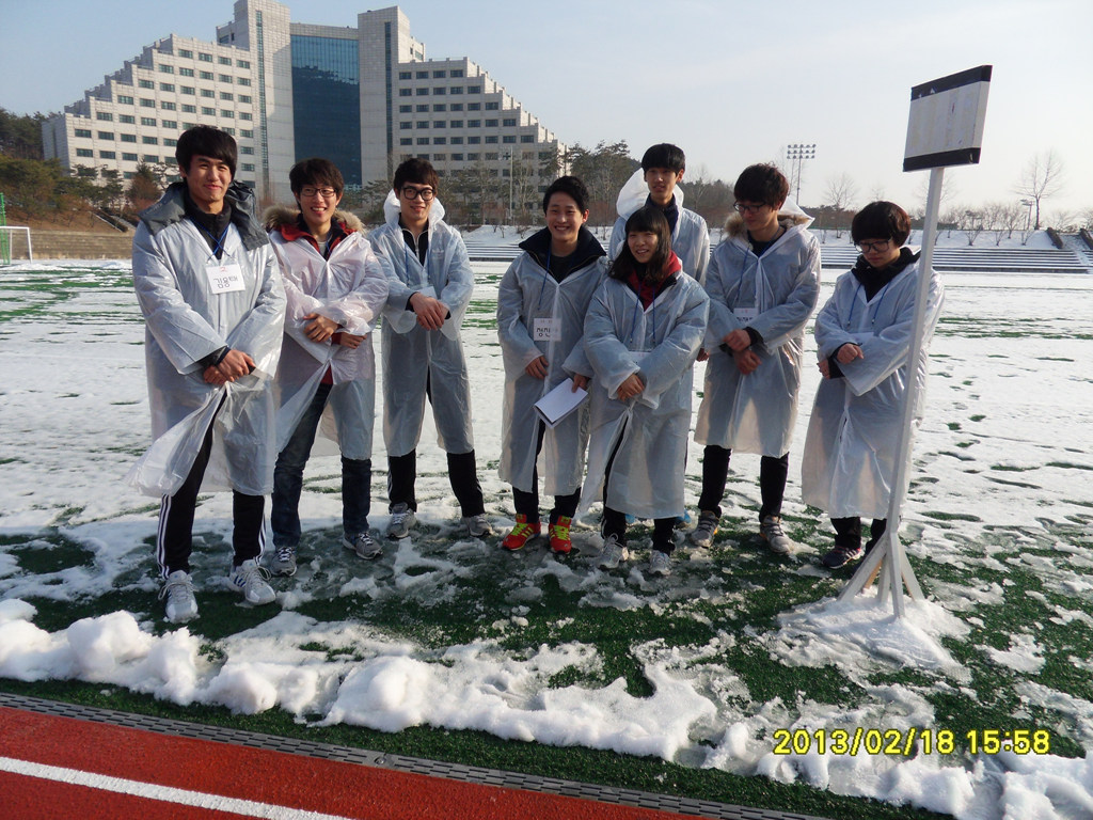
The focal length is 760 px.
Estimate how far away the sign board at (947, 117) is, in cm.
265.4
